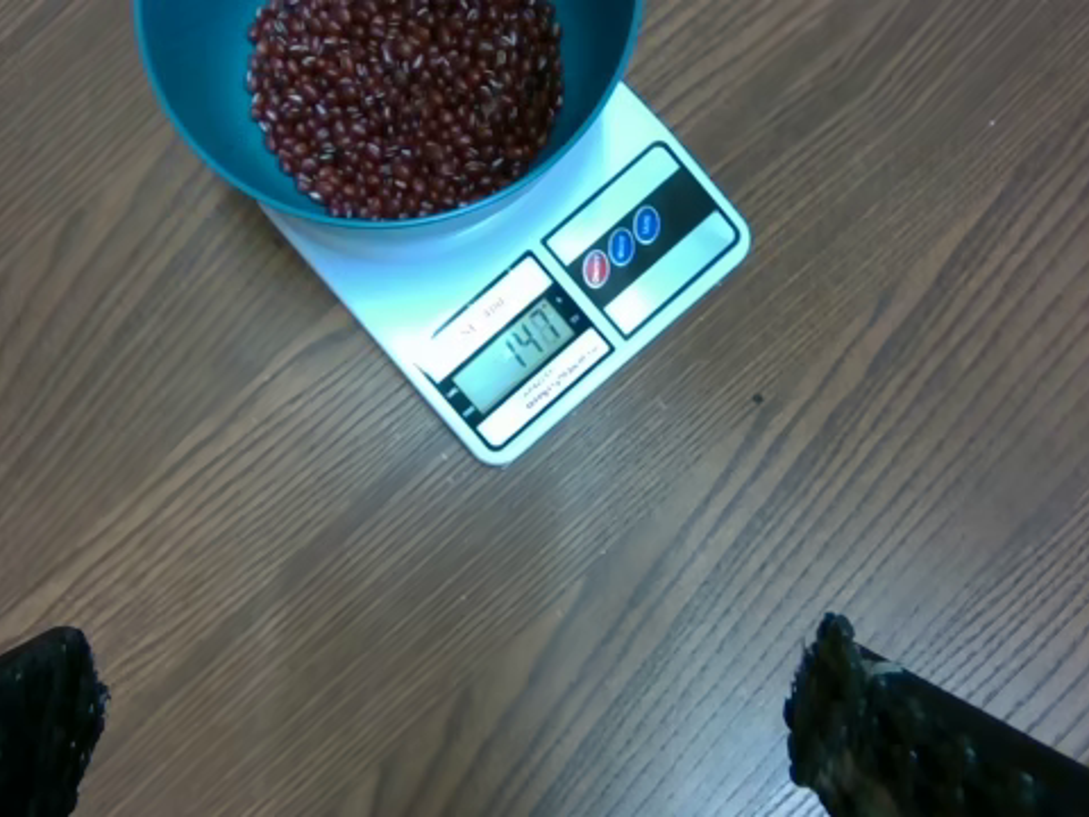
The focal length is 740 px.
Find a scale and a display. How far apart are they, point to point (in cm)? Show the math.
Scale: at (509, 298), depth ≈ 31.2 cm
Display: at (534, 339), depth ≈ 31.4 cm
Difference in the image plane ≈ 2.0 cm
Depth difference = 31.4 − 31.2 = 0.2 cm
Distance = √(difference in the image plane² + depth difference²) = √(2.0² + 0.2²) = 2.0 cm
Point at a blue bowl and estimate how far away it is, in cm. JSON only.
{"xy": [196, 46], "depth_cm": 26.8}
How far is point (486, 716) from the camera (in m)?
0.318
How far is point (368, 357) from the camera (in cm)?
33.4
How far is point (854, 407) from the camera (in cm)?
32.1
